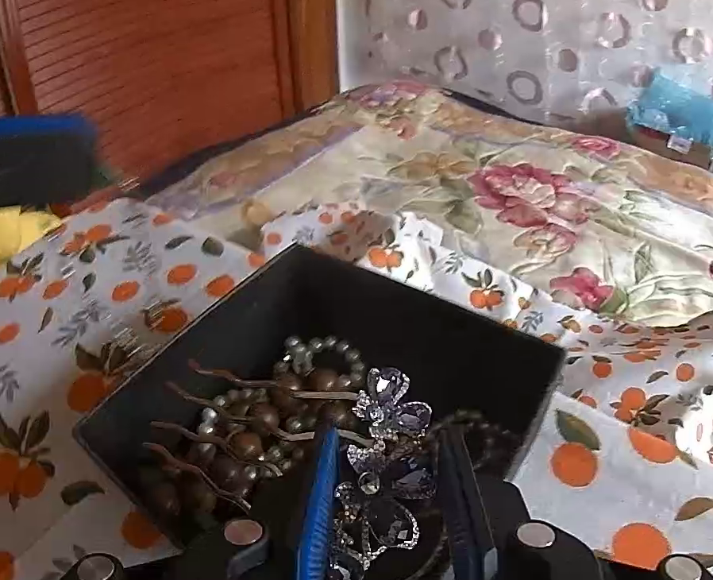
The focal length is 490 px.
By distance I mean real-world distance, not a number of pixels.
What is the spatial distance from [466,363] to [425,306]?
28mm

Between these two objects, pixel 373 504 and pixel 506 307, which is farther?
pixel 506 307

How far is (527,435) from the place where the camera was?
0.446 feet

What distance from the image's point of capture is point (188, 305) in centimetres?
27.9

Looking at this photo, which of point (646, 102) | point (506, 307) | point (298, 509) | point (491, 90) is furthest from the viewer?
point (491, 90)

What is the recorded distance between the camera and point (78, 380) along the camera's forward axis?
238mm

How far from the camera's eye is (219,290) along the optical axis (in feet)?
0.937

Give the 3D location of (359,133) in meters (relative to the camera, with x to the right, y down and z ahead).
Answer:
(0.003, -0.366, 1.111)

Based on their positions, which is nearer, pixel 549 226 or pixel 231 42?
pixel 549 226

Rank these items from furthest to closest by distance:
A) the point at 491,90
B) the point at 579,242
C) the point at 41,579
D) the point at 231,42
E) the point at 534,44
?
1. the point at 491,90
2. the point at 534,44
3. the point at 231,42
4. the point at 579,242
5. the point at 41,579

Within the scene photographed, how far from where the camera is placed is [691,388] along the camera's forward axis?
0.407 m

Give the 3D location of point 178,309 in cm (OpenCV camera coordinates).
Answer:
(-10.6, 1.1, 27.7)

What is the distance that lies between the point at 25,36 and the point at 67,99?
0.527 feet

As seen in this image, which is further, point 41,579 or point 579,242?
point 579,242

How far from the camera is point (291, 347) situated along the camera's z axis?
22.4 centimetres

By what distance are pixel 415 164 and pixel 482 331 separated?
922mm

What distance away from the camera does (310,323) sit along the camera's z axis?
23.2 centimetres

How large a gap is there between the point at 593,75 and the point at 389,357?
6.027ft

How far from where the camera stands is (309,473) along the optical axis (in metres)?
0.097

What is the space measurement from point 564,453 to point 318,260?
13.5 centimetres

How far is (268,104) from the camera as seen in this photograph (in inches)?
48.23

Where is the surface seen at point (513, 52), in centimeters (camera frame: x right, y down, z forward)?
(60.5, -95.5, 171.3)

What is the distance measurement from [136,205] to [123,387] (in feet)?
0.869
